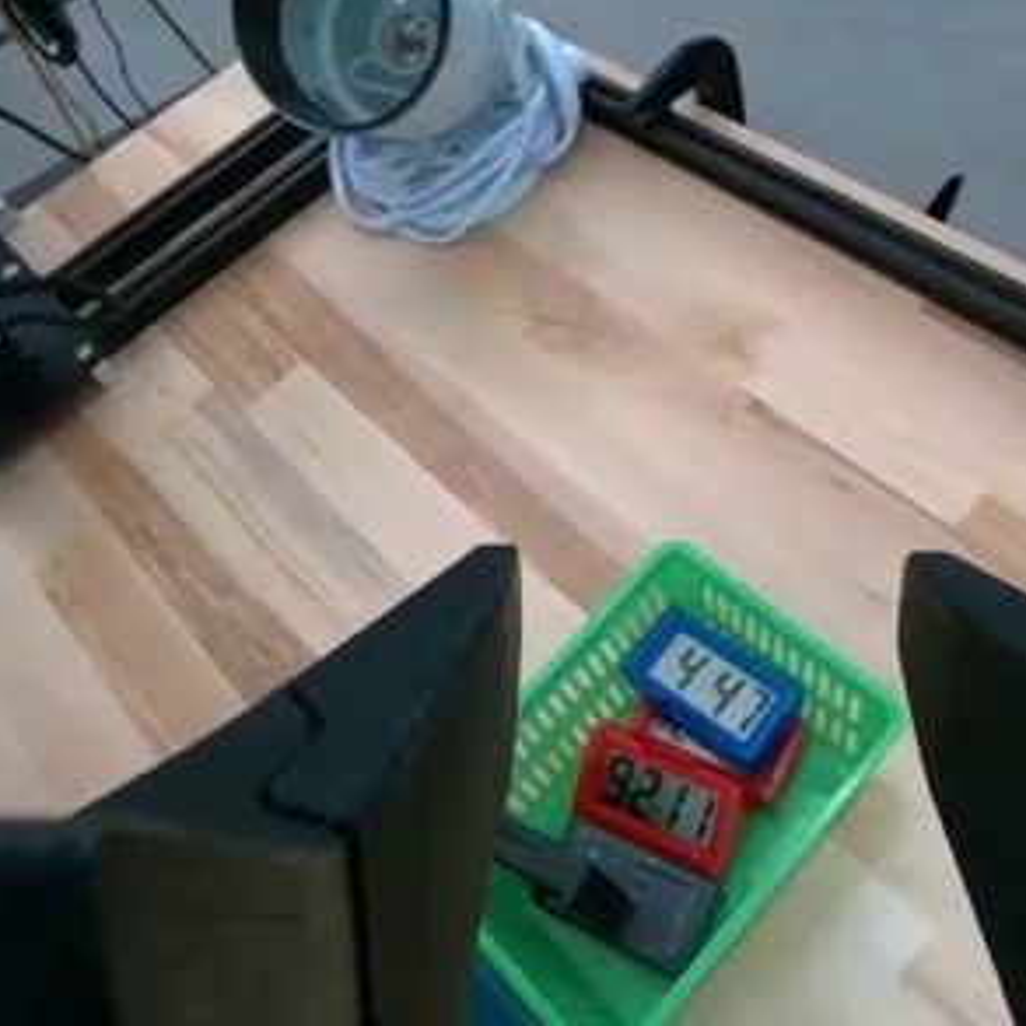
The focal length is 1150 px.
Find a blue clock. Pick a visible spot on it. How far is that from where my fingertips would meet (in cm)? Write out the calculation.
Where the fingertips would meet: at (720, 598), depth ≈ 10.9 cm
Blue clock: at (702, 677), depth ≈ 43.4 cm
Forward = object depth - fingertip depth = 43.4 - 10.9 = 32.5 cm
Right of the fingertips ≈ 2.5 cm
Down from the fingertips ≈ 8.5 cm
Straight-line distance = sqrt(forward^2 + right^2 + down^2) = sqrt(32.5^2 + 2.5^2 + 8.5^2) = 33.7 cm
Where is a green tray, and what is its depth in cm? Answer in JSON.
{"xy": [593, 695], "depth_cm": 44.0}
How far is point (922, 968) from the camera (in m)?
0.39
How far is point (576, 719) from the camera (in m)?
0.44
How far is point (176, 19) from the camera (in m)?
2.62
